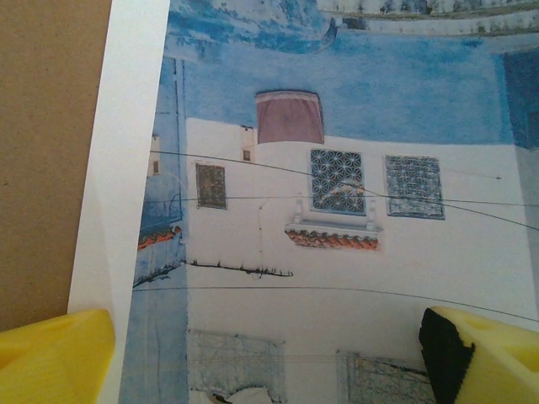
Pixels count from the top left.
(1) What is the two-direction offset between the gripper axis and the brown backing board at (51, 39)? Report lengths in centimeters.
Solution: left: 6; up: 7
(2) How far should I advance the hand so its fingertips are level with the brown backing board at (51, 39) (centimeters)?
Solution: 3
